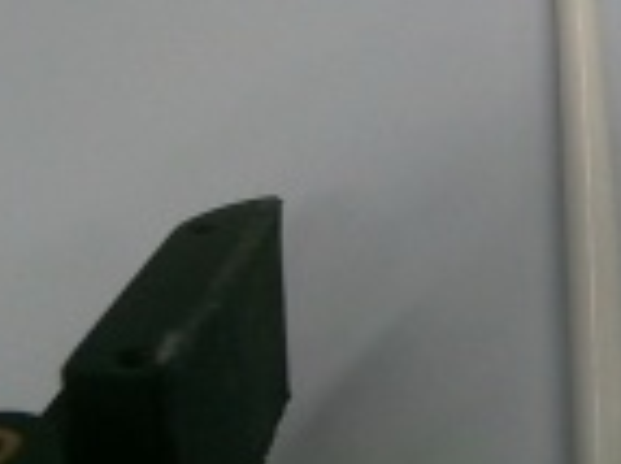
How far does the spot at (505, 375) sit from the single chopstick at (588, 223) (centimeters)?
A straight line from the single chopstick at (588, 223) to the spot at (505, 375) would be 2.4 centimetres long.
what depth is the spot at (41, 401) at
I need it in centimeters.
The spot at (41, 401) has a depth from the camera of 12.3 centimetres.
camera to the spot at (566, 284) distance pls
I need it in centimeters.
The spot at (566, 284) lies at roughly 12.0 centimetres from the camera.
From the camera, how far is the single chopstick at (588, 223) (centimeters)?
Seen from the camera, the single chopstick at (588, 223) lies at a depth of 12.3 centimetres.
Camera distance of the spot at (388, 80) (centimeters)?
By my estimate, the spot at (388, 80) is 13.8 centimetres from the camera.
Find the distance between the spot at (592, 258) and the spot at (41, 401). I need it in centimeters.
Measured point to point, the spot at (592, 258) and the spot at (41, 401) are 7.2 centimetres apart.
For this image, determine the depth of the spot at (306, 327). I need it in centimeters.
Relative to the camera, the spot at (306, 327) sits at a depth of 12.2 centimetres.
